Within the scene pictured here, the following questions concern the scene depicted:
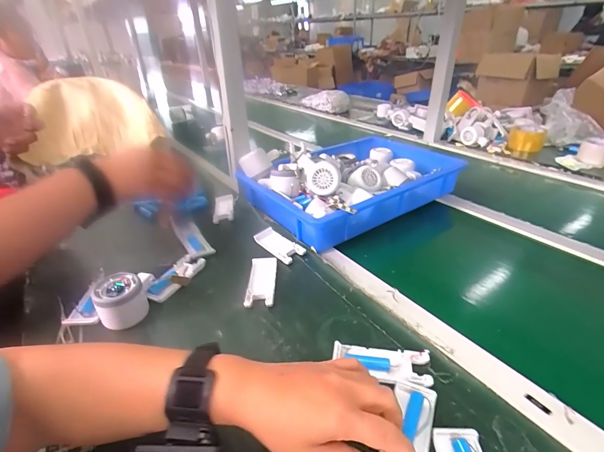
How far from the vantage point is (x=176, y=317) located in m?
0.453

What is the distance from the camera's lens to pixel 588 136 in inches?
37.38

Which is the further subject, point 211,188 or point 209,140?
point 209,140

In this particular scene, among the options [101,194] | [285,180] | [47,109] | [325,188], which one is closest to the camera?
[101,194]

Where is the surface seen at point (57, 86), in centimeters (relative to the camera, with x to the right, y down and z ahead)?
(-74.0, -42.1, 99.5)

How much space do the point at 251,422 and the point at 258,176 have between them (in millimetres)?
476

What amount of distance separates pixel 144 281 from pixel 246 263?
0.152 metres

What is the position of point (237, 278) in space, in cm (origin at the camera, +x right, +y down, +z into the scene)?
(-9.9, 8.2, 50.8)

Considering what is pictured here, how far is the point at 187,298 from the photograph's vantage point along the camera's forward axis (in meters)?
0.480

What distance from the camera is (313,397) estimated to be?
25.3 cm

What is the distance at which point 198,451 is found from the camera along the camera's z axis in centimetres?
24.3

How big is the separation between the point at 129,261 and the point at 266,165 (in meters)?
0.312

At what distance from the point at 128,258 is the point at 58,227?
0.377 feet

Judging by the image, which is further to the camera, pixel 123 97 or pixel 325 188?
pixel 123 97

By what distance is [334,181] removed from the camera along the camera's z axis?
0.571 m

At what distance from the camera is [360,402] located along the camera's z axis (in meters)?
0.263

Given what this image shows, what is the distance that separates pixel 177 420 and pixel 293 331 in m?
0.187

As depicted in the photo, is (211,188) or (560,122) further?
(560,122)

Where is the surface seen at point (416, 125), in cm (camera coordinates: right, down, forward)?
(42.2, -37.0, 121.1)

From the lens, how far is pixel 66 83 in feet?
3.293

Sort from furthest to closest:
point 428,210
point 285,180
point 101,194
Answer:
1. point 428,210
2. point 285,180
3. point 101,194

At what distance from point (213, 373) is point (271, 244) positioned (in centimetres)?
32.8

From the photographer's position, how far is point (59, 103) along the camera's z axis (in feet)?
3.129
